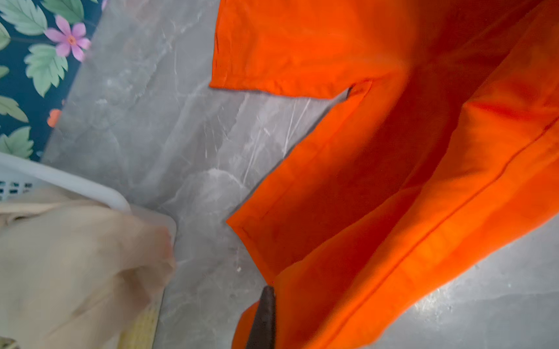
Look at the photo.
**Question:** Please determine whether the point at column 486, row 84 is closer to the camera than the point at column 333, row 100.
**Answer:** yes

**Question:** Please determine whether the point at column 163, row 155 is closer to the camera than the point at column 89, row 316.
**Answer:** no

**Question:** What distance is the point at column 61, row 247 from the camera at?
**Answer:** 16.1 centimetres

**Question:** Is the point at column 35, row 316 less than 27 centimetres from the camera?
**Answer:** yes

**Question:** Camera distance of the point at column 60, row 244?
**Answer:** 16.3 centimetres

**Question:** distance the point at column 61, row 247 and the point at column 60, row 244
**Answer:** 0.4 centimetres

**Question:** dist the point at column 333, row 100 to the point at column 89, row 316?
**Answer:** 26.7 centimetres

